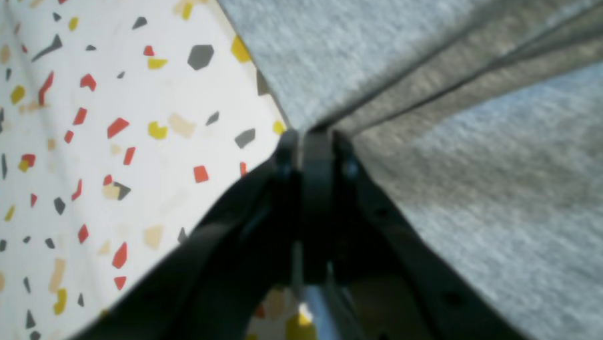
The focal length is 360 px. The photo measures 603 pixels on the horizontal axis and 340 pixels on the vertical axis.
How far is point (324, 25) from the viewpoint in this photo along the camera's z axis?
14.9cm

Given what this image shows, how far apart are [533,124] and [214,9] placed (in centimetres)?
14.4

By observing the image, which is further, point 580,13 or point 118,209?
point 118,209

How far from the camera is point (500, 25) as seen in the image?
11.7cm

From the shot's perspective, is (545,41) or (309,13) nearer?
(545,41)

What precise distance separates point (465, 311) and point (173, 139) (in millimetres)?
146

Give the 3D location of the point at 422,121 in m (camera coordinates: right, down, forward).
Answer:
(0.041, -0.016, 0.121)

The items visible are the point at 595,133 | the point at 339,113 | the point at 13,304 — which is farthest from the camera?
the point at 13,304

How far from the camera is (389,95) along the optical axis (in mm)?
127

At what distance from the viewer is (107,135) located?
0.622ft

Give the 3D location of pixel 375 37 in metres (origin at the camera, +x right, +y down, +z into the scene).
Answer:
(0.028, -0.050, 0.139)

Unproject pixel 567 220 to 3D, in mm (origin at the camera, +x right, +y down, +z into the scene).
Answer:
(76, 14, 100)

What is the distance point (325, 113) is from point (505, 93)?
6.1 cm

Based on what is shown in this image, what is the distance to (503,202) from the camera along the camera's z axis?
0.352 ft

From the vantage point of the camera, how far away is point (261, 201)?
0.09 m

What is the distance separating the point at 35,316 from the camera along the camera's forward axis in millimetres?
188

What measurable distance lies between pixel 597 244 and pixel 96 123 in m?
0.22

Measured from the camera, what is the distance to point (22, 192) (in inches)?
8.30

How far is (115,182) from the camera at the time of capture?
181 mm

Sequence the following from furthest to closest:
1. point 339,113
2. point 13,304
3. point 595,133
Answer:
point 13,304 > point 339,113 > point 595,133

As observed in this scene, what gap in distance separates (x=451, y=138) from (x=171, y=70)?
13.4 centimetres

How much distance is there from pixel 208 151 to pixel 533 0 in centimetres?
13.1

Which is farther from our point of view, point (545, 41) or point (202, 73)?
point (202, 73)
